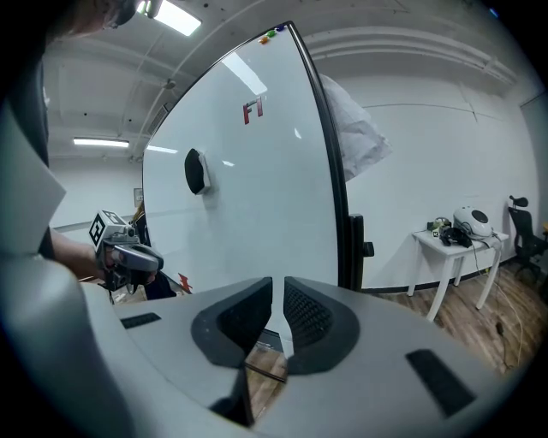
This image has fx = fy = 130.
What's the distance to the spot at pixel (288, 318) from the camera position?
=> Roughly 9.9 centimeters
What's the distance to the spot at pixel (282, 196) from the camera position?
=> Roughly 23.5 centimeters
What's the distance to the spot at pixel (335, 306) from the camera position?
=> Roughly 6.5 centimeters
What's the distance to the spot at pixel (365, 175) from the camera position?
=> Roughly 59.2 centimeters
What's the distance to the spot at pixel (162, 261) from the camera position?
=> Roughly 19.5 centimeters
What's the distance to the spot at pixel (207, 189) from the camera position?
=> Roughly 32.1 centimeters
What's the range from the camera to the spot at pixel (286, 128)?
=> Roughly 21.2 centimeters
